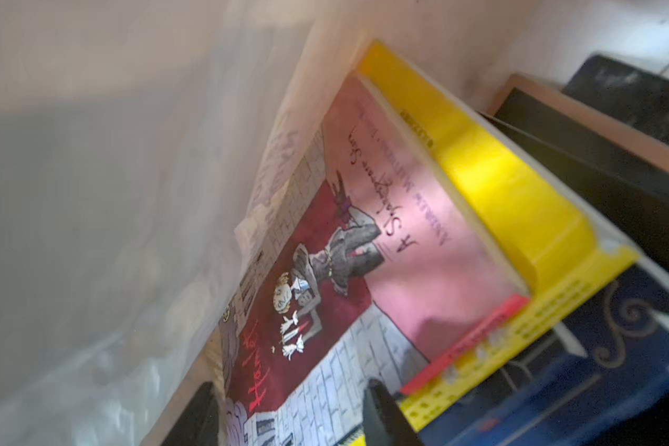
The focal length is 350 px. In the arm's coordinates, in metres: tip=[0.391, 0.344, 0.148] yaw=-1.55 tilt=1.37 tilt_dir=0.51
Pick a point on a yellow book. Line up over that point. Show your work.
Yellow book: at (495, 189)
Going straight down, the gripper lands at: (421, 413)
Error right in the image ~ 0.049 m
Error up in the image ~ 0.046 m
Image right, in the arm's axes = (cos(yaw), sin(yaw)) = (cos(-1.55), sin(-1.55)) = (0.021, -1.000)
Image up, in the arm's axes = (-sin(yaw), cos(yaw)) = (1.000, 0.021)
Move = error right * image right + error up * image up = 0.049 * (0.021, -1.000) + 0.046 * (1.000, 0.021) = (0.047, -0.048) m
Goal = tip + move = (0.391, 0.344) + (0.047, -0.048) = (0.438, 0.296) m
Length of the move = sqrt(0.047**2 + (-0.048)**2) = 0.067 m
Already lined up (within 0.02 m)? 0.067 >= 0.02, so no
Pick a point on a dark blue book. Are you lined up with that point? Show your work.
Dark blue book: at (549, 385)
Going straight down, the gripper lands at: (421, 413)
Error right in the image ~ 0.033 m
Error up in the image ~ 0.003 m
Image right, in the arm's axes = (cos(yaw), sin(yaw)) = (cos(-1.55), sin(-1.55)) = (0.021, -1.000)
Image up, in the arm's axes = (-sin(yaw), cos(yaw)) = (1.000, 0.021)
Move = error right * image right + error up * image up = 0.033 * (0.021, -1.000) + 0.003 * (1.000, 0.021) = (0.004, -0.033) m
Goal = tip + move = (0.391, 0.344) + (0.004, -0.033) = (0.395, 0.311) m
Length of the move = sqrt(0.004**2 + (-0.033)**2) = 0.033 m
Lined up (within 0.02 m)? 0.033 >= 0.02, so no
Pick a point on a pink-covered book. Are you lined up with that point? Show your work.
Pink-covered book: at (332, 276)
Going straight down, the gripper lands at: (421, 413)
Error right in the image ~ -0.011 m
Error up in the image ~ 0.042 m
Image right, in the arm's axes = (cos(yaw), sin(yaw)) = (cos(-1.55), sin(-1.55)) = (0.021, -1.000)
Image up, in the arm's axes = (-sin(yaw), cos(yaw)) = (1.000, 0.021)
Move = error right * image right + error up * image up = -0.011 * (0.021, -1.000) + 0.042 * (1.000, 0.021) = (0.042, 0.012) m
Goal = tip + move = (0.391, 0.344) + (0.042, 0.012) = (0.433, 0.356) m
Length of the move = sqrt(0.042**2 + 0.012**2) = 0.044 m
Lined up (within 0.02 m)? 0.044 >= 0.02, so no
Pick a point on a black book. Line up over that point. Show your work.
Black book: at (659, 199)
Going straight down, the gripper lands at: (421, 413)
Error right in the image ~ 0.062 m
Error up in the image ~ 0.050 m
Image right, in the arm's axes = (cos(yaw), sin(yaw)) = (cos(-1.55), sin(-1.55)) = (0.021, -1.000)
Image up, in the arm's axes = (-sin(yaw), cos(yaw)) = (1.000, 0.021)
Move = error right * image right + error up * image up = 0.062 * (0.021, -1.000) + 0.050 * (1.000, 0.021) = (0.051, -0.061) m
Goal = tip + move = (0.391, 0.344) + (0.051, -0.061) = (0.442, 0.283) m
Length of the move = sqrt(0.051**2 + (-0.061)**2) = 0.080 m
Already lined up (within 0.02 m)? 0.080 >= 0.02, so no
